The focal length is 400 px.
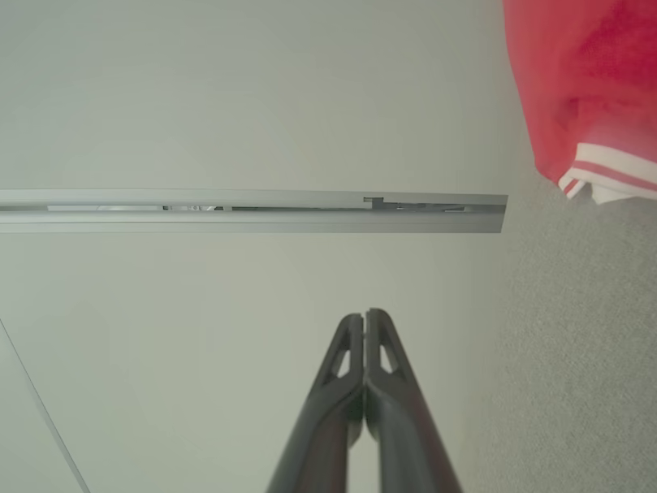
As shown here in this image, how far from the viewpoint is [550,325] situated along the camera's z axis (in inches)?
10.90

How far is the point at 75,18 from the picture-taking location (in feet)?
1.860

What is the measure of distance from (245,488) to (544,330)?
0.980 meters

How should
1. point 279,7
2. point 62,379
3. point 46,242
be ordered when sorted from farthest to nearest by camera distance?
point 62,379
point 46,242
point 279,7

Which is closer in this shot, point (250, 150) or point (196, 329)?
point (250, 150)

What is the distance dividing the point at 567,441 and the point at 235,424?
31.78 inches

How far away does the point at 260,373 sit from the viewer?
0.841m

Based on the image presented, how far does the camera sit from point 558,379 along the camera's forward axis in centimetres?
26.1

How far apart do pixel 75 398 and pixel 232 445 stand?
35.2 cm

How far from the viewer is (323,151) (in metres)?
0.643

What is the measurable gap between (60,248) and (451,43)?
0.725 meters

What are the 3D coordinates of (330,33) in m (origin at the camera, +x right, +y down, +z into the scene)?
(0.004, -0.302, 0.570)

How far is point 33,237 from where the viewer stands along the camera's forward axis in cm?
71.0

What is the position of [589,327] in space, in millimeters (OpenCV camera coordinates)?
(158, 49, 228)

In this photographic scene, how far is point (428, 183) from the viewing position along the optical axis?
65.9 cm

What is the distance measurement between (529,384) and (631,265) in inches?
5.93

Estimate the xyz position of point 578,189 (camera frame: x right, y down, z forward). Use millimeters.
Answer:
(157, -36, 239)

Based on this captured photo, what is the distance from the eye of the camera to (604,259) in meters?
0.217

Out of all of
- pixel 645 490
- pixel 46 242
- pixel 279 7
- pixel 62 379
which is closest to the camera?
pixel 645 490

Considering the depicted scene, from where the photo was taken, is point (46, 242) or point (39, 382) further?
point (39, 382)

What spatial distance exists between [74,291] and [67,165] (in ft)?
0.771

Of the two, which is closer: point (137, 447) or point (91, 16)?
point (91, 16)

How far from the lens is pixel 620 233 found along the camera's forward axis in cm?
20.4
